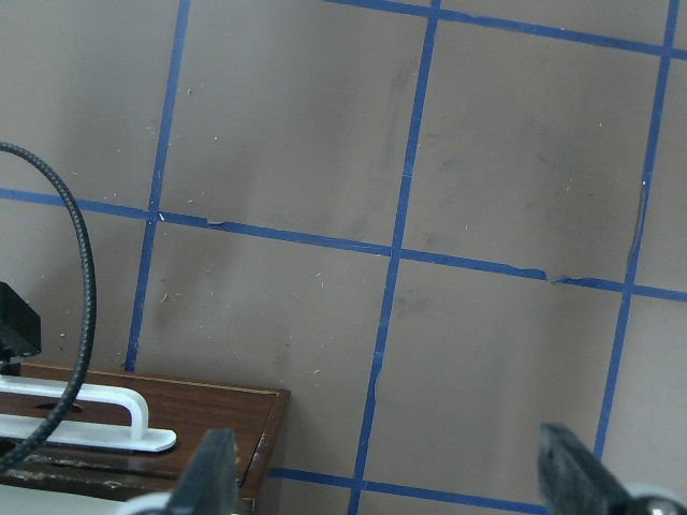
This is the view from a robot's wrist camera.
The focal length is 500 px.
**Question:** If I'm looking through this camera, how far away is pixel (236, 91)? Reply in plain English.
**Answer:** From the lens, pixel (236, 91) is about 491 mm away.

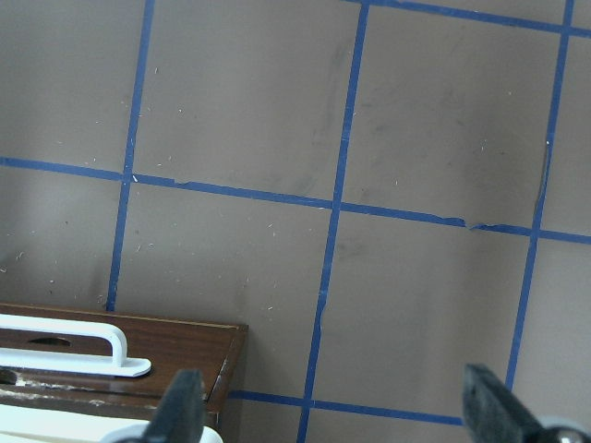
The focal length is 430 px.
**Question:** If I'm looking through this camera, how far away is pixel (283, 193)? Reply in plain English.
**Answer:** From the lens, pixel (283, 193) is about 500 mm away.

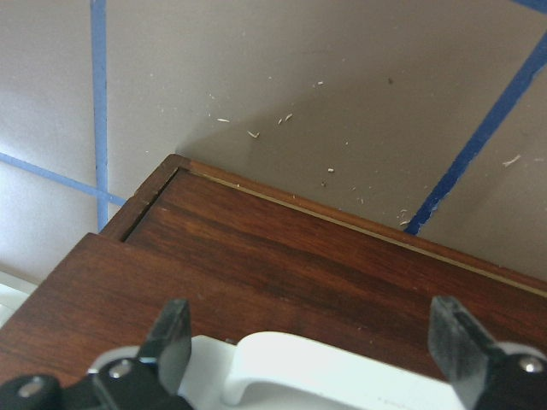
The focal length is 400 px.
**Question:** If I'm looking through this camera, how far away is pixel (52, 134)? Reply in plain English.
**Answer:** From the lens, pixel (52, 134) is about 311 mm away.

